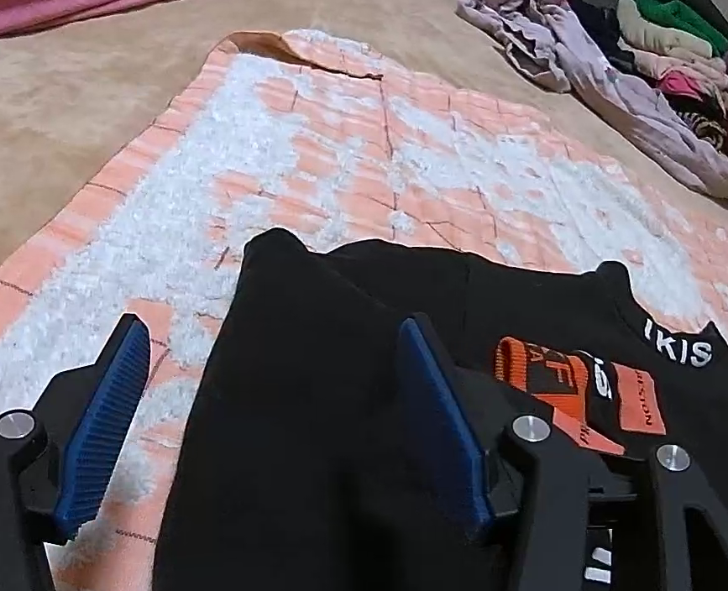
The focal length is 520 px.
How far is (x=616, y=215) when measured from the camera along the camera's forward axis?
1.557ft

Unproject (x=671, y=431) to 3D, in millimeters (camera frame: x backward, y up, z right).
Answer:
(-260, -87, 183)

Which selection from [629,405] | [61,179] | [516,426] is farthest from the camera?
[629,405]

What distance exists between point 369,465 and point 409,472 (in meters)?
0.015

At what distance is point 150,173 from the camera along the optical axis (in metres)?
0.246

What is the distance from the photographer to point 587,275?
30.8 cm

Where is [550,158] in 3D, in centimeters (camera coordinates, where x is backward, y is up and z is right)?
(-49.8, 13.2, 19.7)

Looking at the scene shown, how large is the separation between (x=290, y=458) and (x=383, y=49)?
544 millimetres

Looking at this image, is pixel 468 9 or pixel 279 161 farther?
pixel 468 9

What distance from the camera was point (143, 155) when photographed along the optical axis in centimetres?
25.2

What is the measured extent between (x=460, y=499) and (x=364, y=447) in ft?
0.322

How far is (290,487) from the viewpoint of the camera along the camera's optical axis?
6.23 inches

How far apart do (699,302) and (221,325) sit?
0.447 metres

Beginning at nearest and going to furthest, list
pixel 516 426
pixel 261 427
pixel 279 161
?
pixel 516 426 < pixel 261 427 < pixel 279 161

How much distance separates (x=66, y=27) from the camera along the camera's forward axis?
1.144 feet

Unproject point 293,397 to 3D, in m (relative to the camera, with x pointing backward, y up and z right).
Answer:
(-0.177, -0.036, -0.023)

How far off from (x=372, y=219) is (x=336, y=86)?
187mm

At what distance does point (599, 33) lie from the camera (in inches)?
60.67

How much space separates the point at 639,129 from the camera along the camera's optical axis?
2.562 feet

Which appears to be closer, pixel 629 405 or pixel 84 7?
pixel 629 405

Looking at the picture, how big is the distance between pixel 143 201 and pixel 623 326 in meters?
0.291

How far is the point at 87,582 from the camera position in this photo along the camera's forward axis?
0.119 m

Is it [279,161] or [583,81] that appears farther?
[583,81]
